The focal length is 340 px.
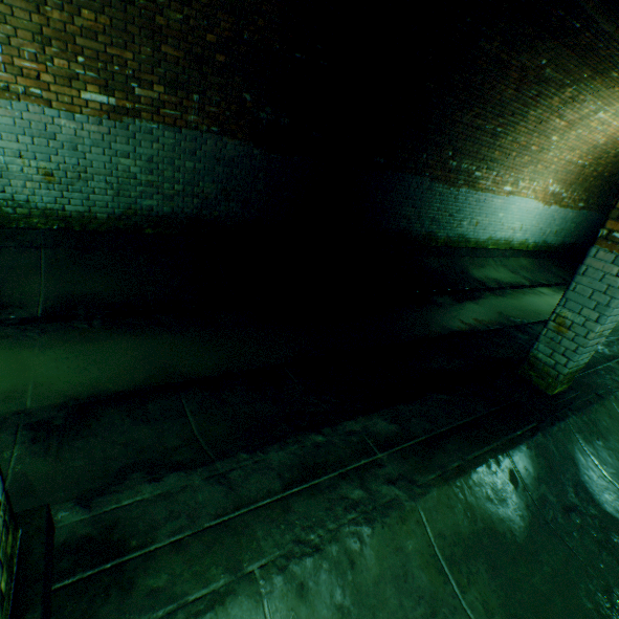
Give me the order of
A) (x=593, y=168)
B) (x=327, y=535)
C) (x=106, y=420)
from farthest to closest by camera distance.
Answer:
1. (x=593, y=168)
2. (x=106, y=420)
3. (x=327, y=535)

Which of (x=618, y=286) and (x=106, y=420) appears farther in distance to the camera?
(x=618, y=286)

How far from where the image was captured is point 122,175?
16.2 feet

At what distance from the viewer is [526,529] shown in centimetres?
275

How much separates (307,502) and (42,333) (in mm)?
3667

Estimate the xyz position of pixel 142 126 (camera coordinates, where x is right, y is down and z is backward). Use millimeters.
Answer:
(-2380, -2609, -4772)

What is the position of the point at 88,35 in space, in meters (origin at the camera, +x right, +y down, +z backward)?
(-2.65, -3.28, -4.01)

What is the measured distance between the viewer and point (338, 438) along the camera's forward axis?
2.84 metres

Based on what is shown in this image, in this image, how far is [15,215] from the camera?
455cm

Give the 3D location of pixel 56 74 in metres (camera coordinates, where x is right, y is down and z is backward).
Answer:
(-3.10, -2.86, -4.07)

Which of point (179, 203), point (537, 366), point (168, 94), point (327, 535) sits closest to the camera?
point (327, 535)

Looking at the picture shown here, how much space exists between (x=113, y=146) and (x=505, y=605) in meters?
6.43

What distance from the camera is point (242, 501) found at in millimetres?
2190

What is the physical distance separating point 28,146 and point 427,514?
6039 mm

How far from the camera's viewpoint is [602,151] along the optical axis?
1032 centimetres

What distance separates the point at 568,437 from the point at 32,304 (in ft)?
21.1

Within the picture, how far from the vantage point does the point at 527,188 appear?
10191mm

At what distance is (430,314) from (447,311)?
1.96ft

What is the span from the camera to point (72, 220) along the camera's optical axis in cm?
491

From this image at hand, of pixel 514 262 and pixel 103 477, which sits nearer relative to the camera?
pixel 103 477

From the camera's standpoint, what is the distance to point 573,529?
2.91 meters

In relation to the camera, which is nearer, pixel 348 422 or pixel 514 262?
pixel 348 422

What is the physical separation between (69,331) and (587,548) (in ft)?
18.5
